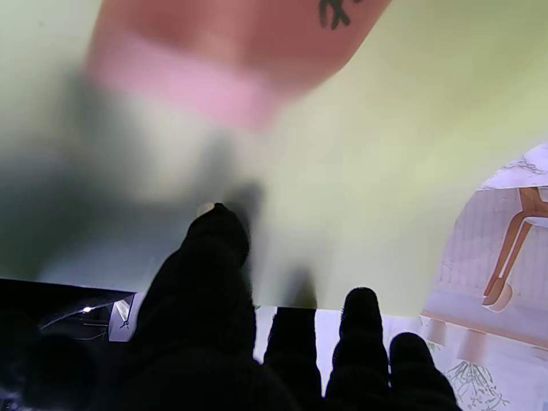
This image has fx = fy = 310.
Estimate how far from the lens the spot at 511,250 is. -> 47.1 centimeters
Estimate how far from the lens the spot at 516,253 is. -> 46.6 centimeters
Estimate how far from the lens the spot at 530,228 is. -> 46.0 centimeters
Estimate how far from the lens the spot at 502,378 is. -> 42.5 centimeters
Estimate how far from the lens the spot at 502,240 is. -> 48.2 centimeters
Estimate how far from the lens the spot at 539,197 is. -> 45.7 centimeters
